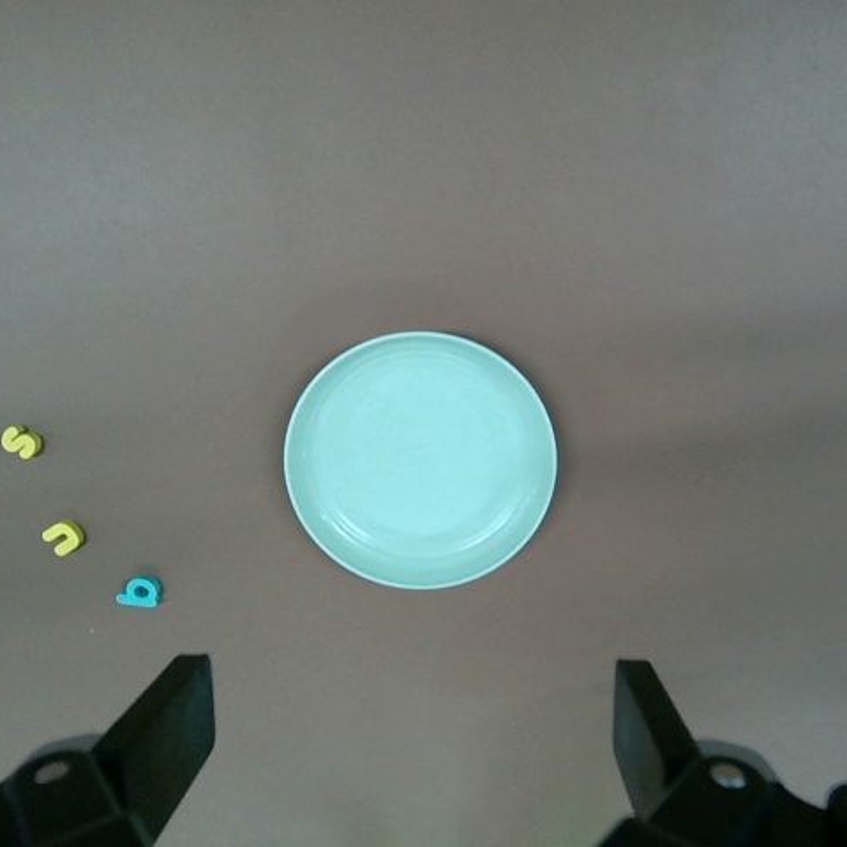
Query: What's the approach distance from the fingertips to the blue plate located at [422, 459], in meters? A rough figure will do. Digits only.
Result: 0.36
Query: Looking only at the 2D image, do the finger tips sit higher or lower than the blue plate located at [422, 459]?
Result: lower
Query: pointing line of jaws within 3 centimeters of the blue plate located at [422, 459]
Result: yes
